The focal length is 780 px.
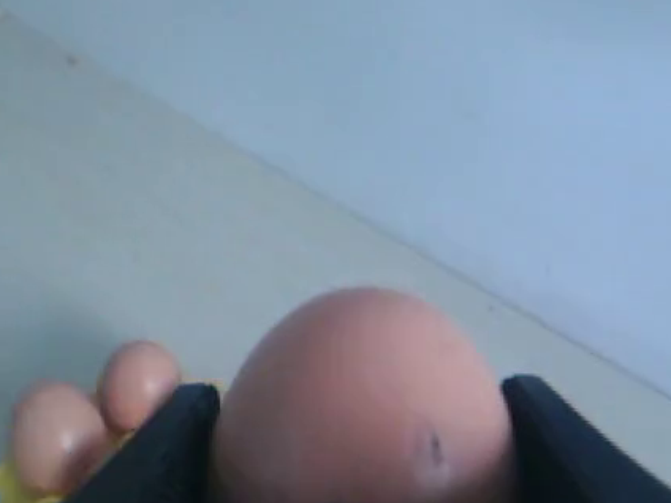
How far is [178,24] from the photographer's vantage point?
2.067 ft

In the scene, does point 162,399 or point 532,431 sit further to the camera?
point 162,399

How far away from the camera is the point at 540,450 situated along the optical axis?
0.313ft

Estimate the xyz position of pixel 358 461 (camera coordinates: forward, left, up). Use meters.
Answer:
(0.088, -0.003, -0.023)

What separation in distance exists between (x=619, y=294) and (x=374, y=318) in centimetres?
42.7

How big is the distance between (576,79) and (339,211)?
0.732 feet

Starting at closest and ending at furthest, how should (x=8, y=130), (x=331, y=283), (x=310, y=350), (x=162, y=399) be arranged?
(x=310, y=350), (x=162, y=399), (x=331, y=283), (x=8, y=130)

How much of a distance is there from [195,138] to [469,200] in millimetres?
250

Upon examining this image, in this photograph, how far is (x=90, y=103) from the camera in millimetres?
676

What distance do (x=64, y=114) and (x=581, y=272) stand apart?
0.438 metres

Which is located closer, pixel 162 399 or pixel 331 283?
pixel 162 399

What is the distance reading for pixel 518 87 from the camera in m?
0.462

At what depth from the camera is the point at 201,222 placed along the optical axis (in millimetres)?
576

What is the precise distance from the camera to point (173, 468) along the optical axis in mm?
93

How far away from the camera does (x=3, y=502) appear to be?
0.368 metres

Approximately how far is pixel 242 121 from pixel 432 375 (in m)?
0.564

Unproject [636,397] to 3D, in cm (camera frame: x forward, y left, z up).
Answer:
(49.3, -18.9, -9.1)

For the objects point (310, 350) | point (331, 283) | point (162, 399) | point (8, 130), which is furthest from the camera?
point (8, 130)

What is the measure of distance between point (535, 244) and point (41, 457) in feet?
1.052

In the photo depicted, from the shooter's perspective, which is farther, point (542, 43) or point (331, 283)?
point (331, 283)

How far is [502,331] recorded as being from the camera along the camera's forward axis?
20.67 inches

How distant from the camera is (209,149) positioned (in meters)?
0.644

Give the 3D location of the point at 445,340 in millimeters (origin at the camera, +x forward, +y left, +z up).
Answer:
(101, -14, -12)
